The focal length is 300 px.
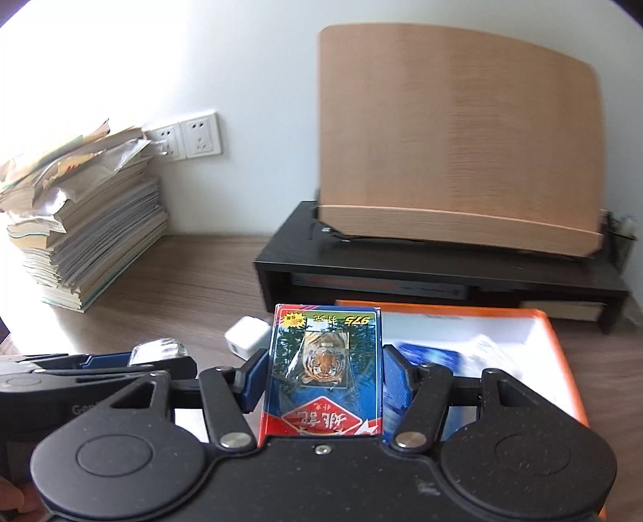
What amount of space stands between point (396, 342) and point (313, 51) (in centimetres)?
43.8

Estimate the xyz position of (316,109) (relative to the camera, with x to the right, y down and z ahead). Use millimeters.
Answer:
(-11, -274, 422)

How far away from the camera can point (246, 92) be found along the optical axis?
16.76 inches

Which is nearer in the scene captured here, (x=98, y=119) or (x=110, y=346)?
(x=110, y=346)

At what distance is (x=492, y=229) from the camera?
30.8cm

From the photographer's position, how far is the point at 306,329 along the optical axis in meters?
0.144

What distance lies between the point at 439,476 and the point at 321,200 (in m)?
0.345

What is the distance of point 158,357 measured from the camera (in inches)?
6.42

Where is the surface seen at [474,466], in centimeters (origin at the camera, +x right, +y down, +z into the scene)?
(2.9, 3.6, 4.4)

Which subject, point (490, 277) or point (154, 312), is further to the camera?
point (154, 312)

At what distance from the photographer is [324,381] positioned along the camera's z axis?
12.8 cm

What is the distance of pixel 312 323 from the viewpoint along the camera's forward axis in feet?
0.476

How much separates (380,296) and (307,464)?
0.348 metres

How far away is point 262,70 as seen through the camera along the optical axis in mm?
398

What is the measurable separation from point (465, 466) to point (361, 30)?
409 mm

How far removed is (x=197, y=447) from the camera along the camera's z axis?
5.1cm

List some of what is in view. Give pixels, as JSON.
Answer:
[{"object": "orange box", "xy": [558, 341]}]

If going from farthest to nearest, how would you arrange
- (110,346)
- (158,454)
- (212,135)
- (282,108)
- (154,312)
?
(212,135), (282,108), (154,312), (110,346), (158,454)
